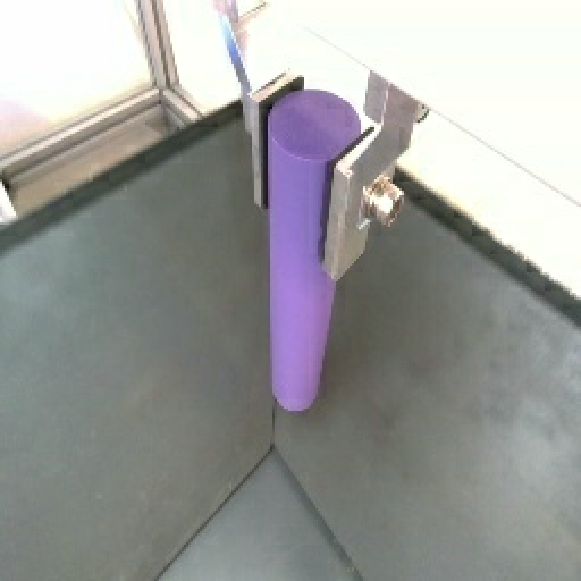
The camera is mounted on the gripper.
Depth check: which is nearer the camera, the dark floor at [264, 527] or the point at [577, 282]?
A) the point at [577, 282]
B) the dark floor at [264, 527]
B)
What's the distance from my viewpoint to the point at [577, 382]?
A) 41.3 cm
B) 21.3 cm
B)
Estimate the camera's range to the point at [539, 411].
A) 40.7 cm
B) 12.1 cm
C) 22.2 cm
C)
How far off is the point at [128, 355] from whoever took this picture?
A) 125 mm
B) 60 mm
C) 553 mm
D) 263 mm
D)
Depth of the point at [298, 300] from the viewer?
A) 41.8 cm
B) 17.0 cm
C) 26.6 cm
B)
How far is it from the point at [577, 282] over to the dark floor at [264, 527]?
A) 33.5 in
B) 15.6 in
B)
